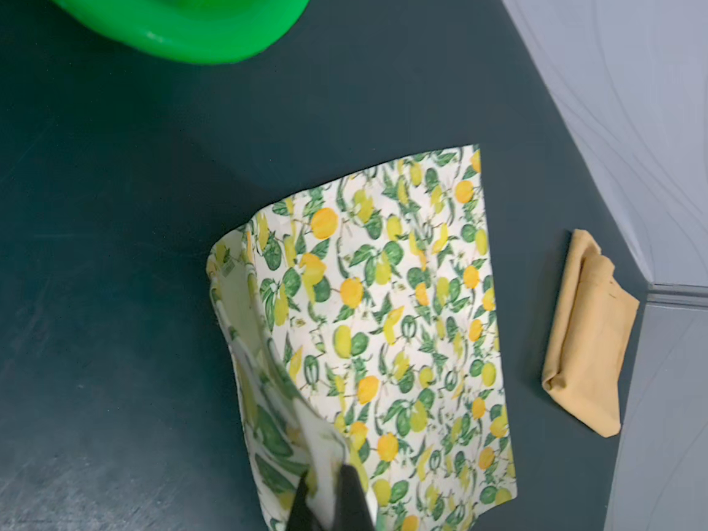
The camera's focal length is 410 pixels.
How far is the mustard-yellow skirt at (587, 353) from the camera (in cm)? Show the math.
Actual size: about 20.3 cm
Opposite edges: (578, 418), (603, 254)
Apparent size = sqrt((603 - 578)^2 + (418 - 254)^2) = 166 px
Distance from the camera = focal length * actual size / apparent size = 410 * 20.3 / 166 = 50.1 cm
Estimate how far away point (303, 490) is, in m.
0.09
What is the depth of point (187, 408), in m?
0.25
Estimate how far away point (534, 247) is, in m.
0.50
